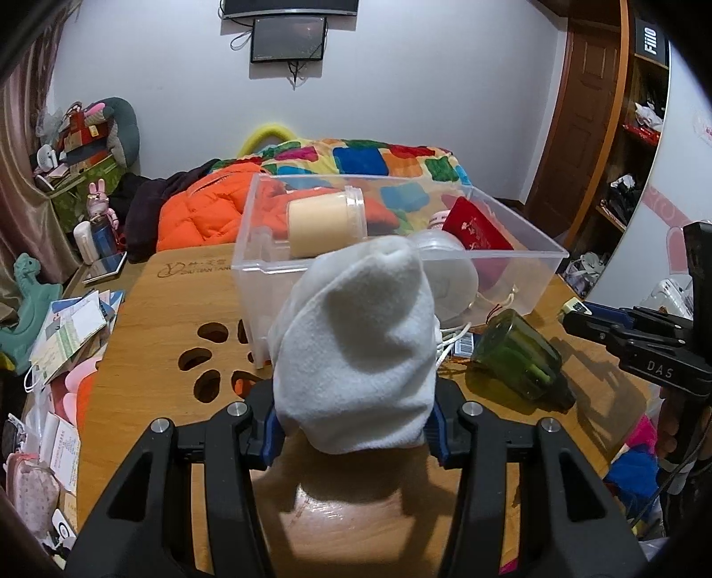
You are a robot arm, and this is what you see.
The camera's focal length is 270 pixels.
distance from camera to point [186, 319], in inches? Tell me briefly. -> The camera is 7.3 inches from point [186, 319].
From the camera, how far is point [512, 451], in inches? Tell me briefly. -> Its depth is about 2.4 inches.
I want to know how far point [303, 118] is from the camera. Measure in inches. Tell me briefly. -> Its depth is about 54.6 inches.
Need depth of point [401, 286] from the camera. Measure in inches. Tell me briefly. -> 2.8 inches or so.
